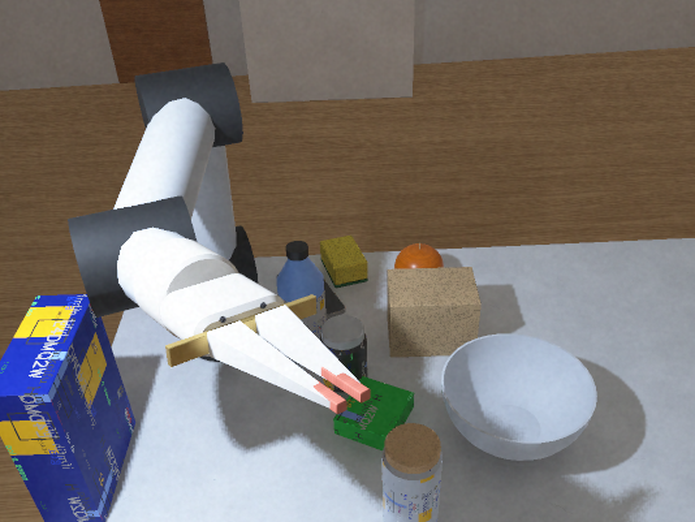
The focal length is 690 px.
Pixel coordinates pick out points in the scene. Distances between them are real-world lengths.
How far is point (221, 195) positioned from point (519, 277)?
534mm

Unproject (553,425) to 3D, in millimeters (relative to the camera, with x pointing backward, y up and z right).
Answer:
(-869, -210, 264)

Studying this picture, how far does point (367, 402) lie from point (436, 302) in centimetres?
17.0

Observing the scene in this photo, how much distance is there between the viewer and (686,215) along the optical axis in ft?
8.640

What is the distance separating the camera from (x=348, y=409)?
879 millimetres

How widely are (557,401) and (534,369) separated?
53 mm

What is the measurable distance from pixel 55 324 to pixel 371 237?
1881 millimetres

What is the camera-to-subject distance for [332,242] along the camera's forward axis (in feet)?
3.868

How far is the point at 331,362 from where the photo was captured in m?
0.453

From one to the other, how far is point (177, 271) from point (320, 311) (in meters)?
0.447

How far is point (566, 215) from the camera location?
2661 millimetres

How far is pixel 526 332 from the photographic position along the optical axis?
103.3 cm

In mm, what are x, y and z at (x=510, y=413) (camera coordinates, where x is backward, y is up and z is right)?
(-896, -200, 215)

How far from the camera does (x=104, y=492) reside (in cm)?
79.2

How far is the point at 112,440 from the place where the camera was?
32.51 inches

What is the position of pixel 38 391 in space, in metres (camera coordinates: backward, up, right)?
(-0.666, -0.124, -0.295)

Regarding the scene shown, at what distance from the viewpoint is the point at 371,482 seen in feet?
2.690
